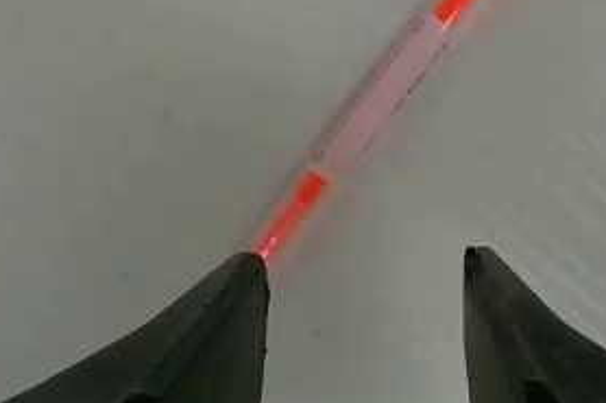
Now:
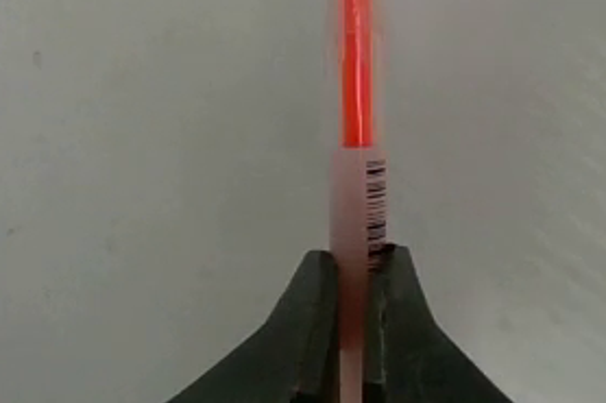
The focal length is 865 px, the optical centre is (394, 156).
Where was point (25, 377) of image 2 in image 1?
out of view
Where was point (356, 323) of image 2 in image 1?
on the gripper
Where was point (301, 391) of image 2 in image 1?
on the gripper
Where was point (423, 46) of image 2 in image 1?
[550, 141]
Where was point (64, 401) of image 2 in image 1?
out of view
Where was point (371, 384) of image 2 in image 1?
on the gripper
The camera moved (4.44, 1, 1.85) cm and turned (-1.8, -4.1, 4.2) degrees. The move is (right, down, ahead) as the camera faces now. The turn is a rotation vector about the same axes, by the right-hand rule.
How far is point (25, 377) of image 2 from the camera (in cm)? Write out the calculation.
Match in image 1: out of view, so can't triangulate
Depth: about 21.7 cm
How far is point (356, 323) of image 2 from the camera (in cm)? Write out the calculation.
Match in image 1: it moves with the camera, so can't triangulate
Depth: about 11.1 cm
